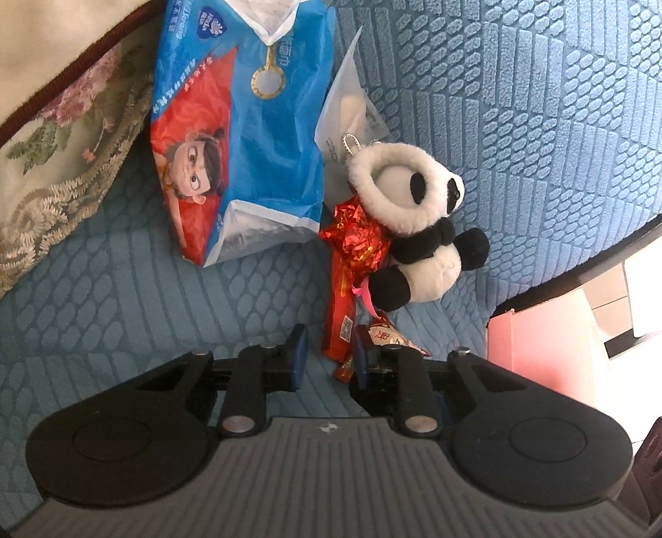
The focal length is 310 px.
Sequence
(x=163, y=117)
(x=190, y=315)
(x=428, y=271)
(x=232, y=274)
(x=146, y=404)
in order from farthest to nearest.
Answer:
(x=428, y=271) > (x=232, y=274) > (x=190, y=315) > (x=163, y=117) > (x=146, y=404)

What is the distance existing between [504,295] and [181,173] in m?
0.313

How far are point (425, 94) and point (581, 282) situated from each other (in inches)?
9.71

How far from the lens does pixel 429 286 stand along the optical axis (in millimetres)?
209

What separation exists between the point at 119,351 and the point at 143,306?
0.025m

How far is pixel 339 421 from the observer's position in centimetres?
6.1

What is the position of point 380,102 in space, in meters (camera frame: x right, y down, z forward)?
(0.036, -0.115, 0.204)

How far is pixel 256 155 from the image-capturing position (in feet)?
0.490

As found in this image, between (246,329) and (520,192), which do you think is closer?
(246,329)

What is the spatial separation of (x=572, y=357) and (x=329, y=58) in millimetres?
306

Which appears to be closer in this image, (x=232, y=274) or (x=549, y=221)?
(x=232, y=274)

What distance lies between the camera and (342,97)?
6.96 inches

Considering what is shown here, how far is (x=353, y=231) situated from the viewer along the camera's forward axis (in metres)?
0.176

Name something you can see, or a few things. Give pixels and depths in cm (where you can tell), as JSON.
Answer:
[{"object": "long red foil packet", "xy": [344, 314], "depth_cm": 18.3}, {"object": "glossy blue tissue pack", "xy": [248, 124], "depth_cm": 14.2}, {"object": "embroidered floral cushion", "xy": [62, 157]}]

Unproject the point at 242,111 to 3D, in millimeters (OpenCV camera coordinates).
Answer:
(-44, -74, 137)

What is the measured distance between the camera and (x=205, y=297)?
147 mm

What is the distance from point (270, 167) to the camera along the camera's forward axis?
15.3cm

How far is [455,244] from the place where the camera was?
0.711ft
